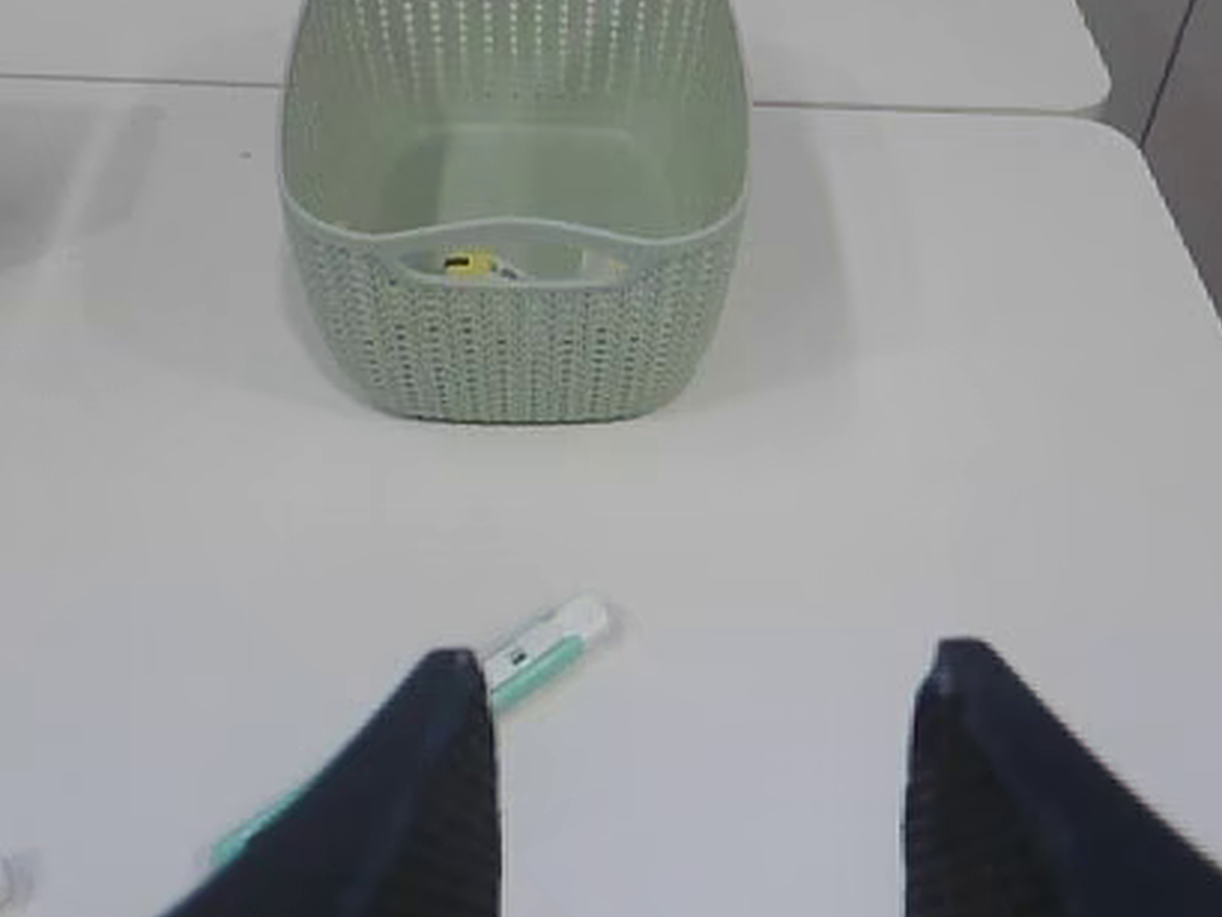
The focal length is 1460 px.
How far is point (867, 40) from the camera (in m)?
0.709
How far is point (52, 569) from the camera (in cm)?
44.9
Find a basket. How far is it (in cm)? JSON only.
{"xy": [515, 129], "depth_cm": 62.9}
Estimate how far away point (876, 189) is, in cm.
62.4
